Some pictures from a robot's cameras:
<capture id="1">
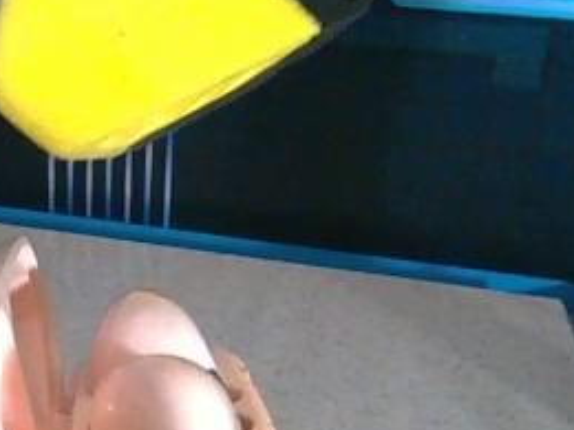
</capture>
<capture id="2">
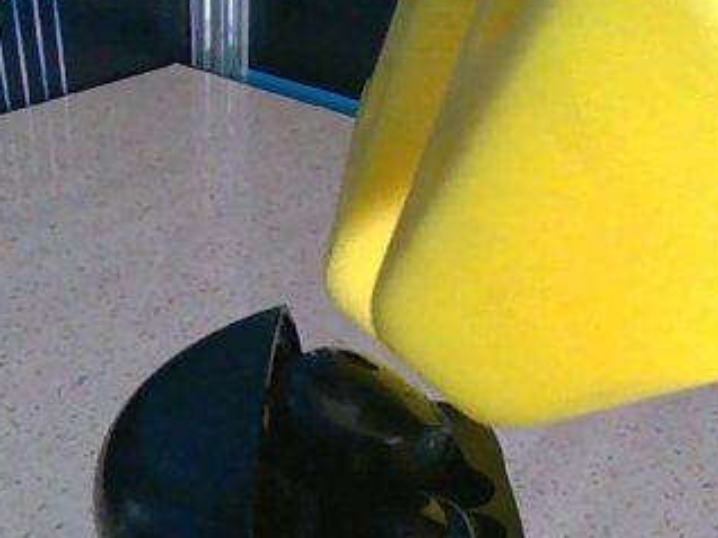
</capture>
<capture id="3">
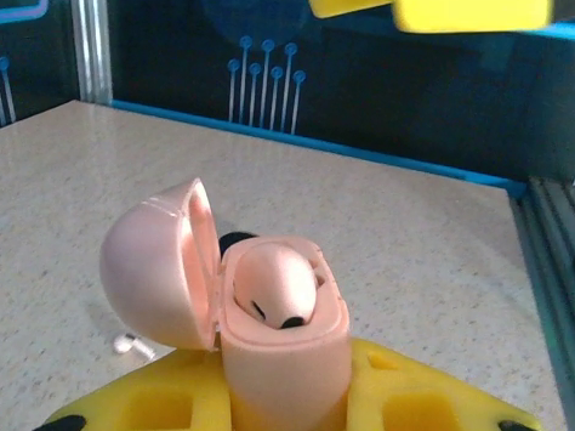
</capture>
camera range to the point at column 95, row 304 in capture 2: 46.5 cm.
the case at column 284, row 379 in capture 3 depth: 6.6 cm.
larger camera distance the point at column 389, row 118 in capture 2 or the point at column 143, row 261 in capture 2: The point at column 143, row 261 in capture 2.
